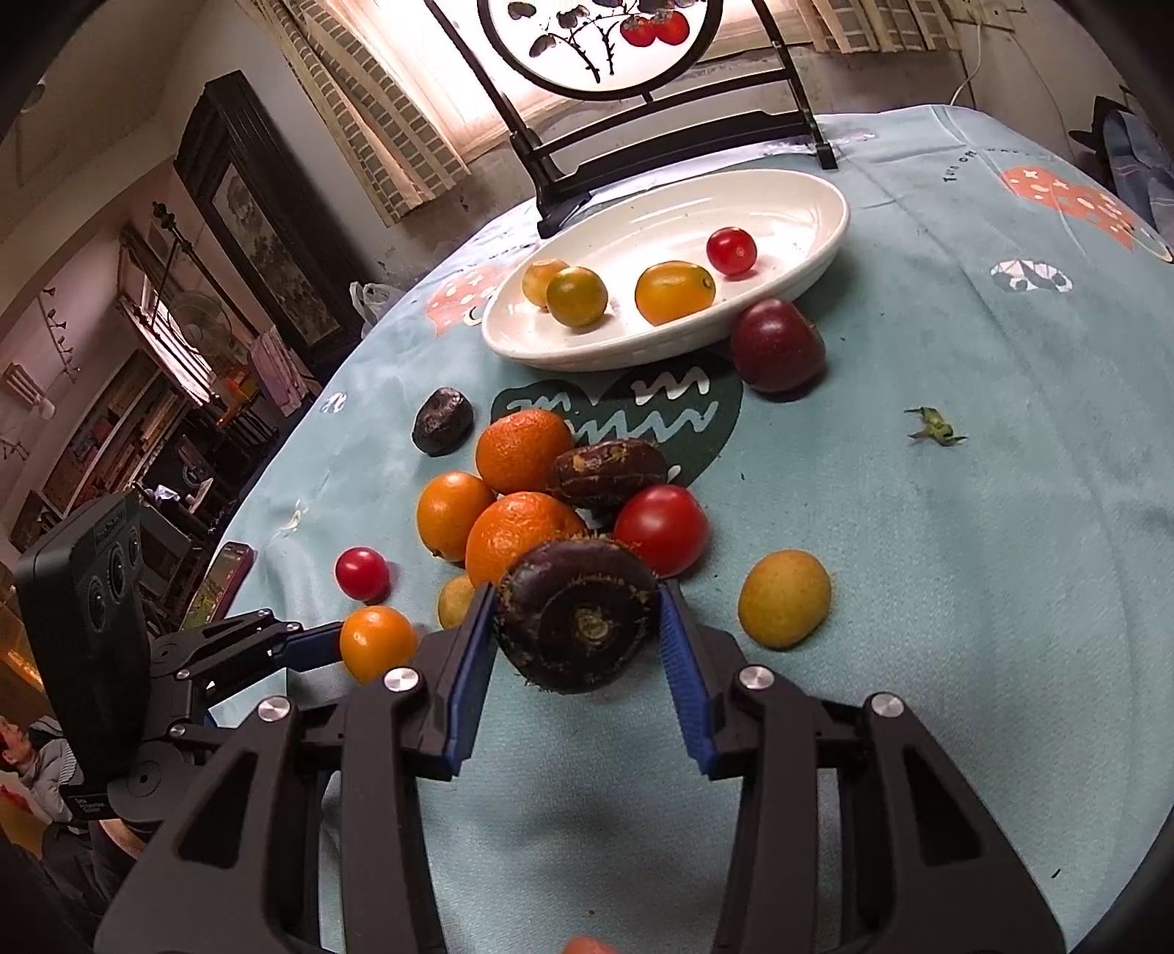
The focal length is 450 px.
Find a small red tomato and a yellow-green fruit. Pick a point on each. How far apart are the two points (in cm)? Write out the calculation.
Small red tomato: at (662, 525), depth ~ 13.7 cm
Yellow-green fruit: at (454, 601), depth ~ 15.7 cm
Gap in the image plane ~ 7.8 cm
Depth gap = 15.7 - 13.7 = 2.0 cm
Distance = sqrt(gap in the image plane**2 + depth gap**2) = sqrt(7.8**2 + 2.0**2) = 8.1 cm
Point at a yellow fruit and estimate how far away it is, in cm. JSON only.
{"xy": [784, 601], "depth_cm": 10.6}
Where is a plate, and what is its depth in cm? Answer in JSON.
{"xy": [792, 213], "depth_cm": 24.8}
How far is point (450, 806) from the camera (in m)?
0.124
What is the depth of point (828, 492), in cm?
13.7
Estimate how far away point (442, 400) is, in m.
0.277
